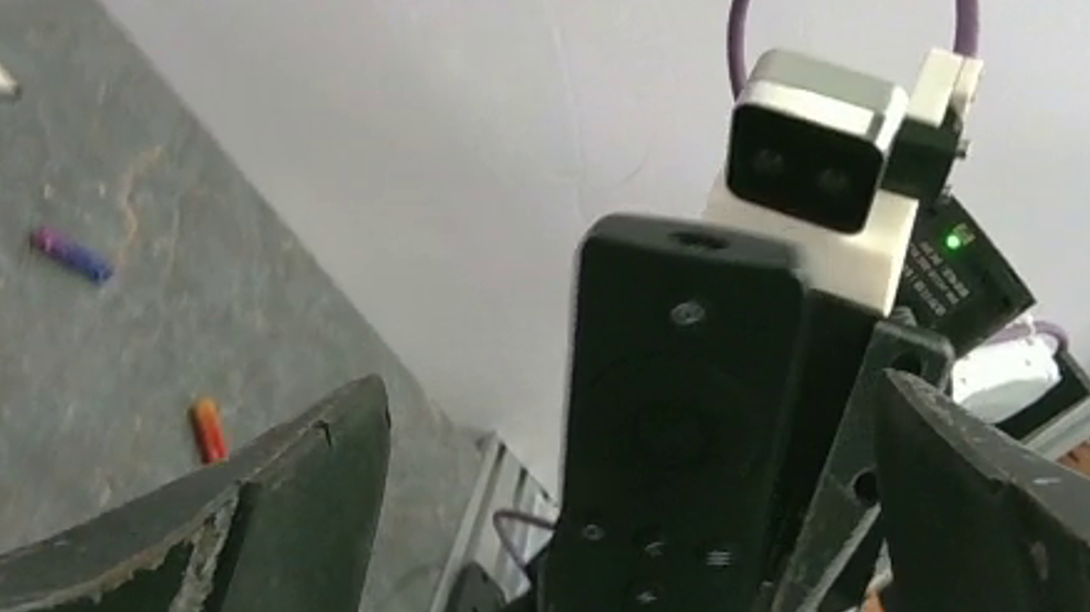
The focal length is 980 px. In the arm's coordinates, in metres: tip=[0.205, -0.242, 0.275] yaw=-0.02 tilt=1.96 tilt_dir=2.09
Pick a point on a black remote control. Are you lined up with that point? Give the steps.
Black remote control: at (690, 307)
Spot straight below the gripper: (627, 398)
Gap right in the picture ≈ -0.003 m
Gap up in the picture ≈ 0.008 m
Picture right, in the arm's axes = (cos(yaw), sin(yaw)) = (cos(-0.02), sin(-0.02)) = (1.000, -0.020)
Picture up, in the arm's axes = (-sin(yaw), cos(yaw)) = (0.020, 1.000)
Move = gap right × picture right + gap up × picture up = -0.003 × (1.000, -0.020) + 0.008 × (0.020, 1.000) = (-0.003, 0.008) m
Target = tip + move = (0.205, -0.242) + (-0.003, 0.008) = (0.202, -0.234) m
Distance to move = √((-0.003)² + 0.008²) = 0.009 m
Lined up (within 0.02 m)? 0.009 < 0.02, so yes
